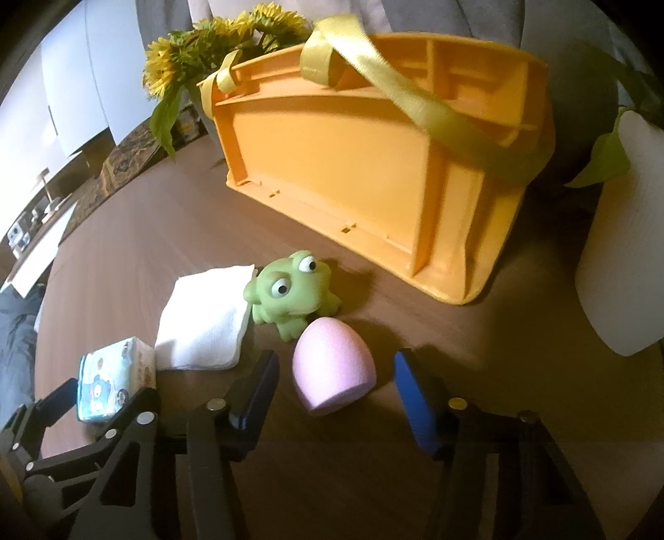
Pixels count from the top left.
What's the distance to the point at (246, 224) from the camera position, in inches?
Depth: 9.1 inches.
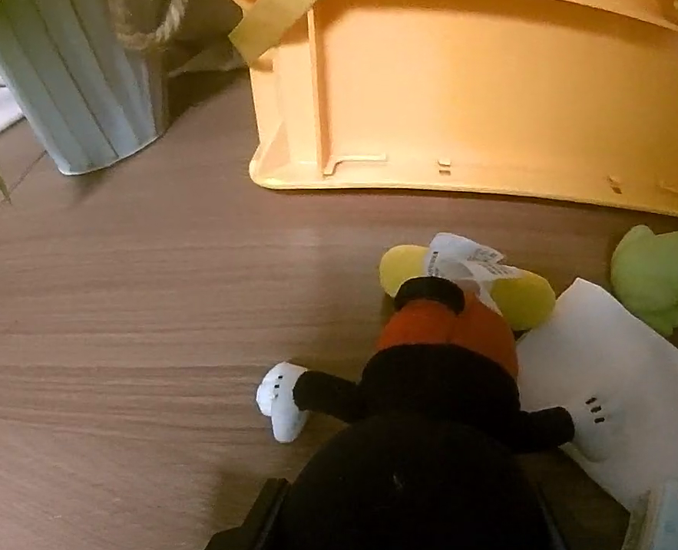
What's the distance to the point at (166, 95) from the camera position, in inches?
Depth: 12.6 inches.
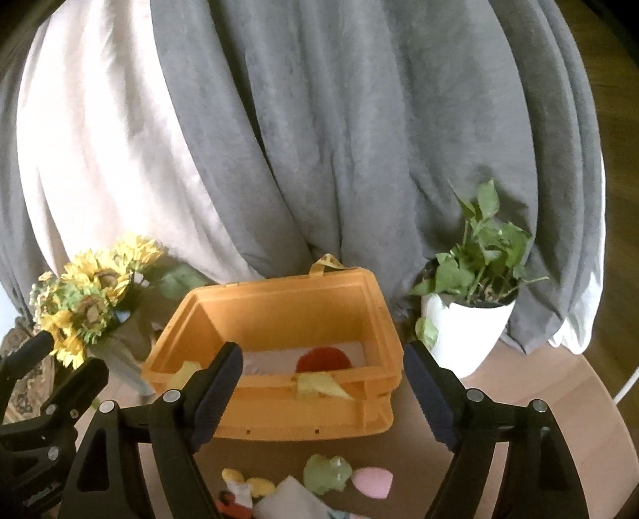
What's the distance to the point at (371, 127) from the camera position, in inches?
Depth: 10.4 inches.
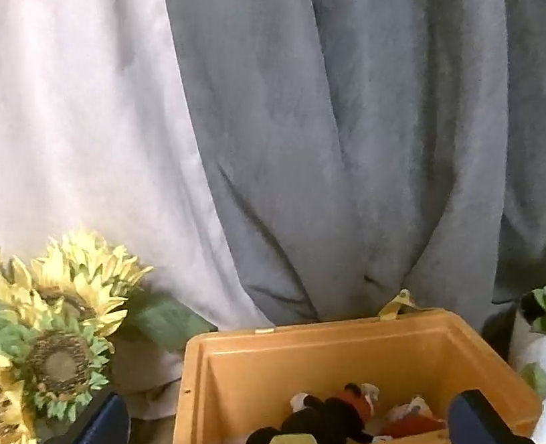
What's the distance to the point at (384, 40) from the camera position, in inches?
Depth: 14.8 inches.
